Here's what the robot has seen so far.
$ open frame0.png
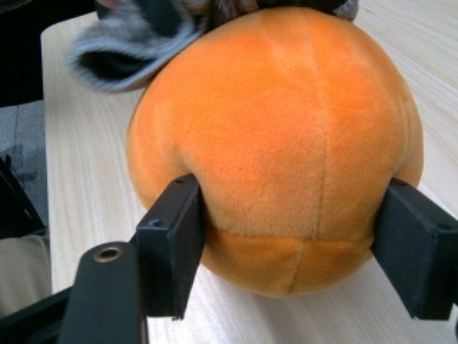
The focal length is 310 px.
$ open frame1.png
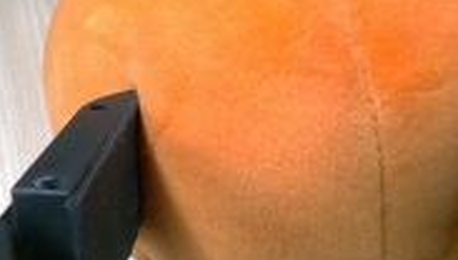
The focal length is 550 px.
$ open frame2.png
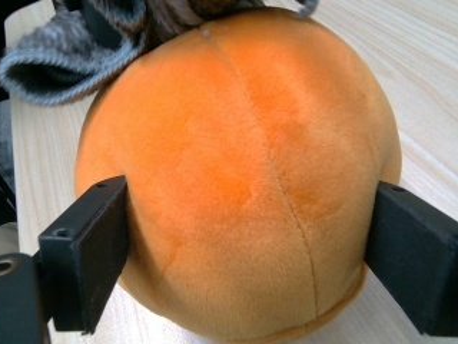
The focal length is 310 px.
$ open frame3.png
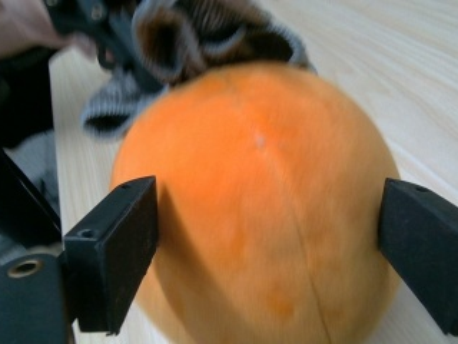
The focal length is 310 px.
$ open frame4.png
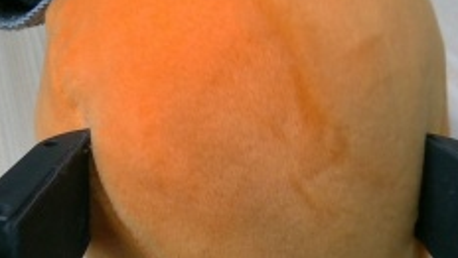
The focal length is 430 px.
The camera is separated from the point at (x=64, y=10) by 9.6 cm.
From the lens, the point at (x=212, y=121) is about 7.5 cm away.
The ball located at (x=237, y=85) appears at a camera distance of 8.6 cm.
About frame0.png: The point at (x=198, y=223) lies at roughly 8.7 cm from the camera.
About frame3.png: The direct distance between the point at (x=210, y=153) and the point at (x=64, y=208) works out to 19.9 cm.
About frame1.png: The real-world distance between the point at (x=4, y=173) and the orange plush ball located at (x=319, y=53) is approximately 16.1 cm.
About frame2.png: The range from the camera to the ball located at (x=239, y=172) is 7.1 cm.
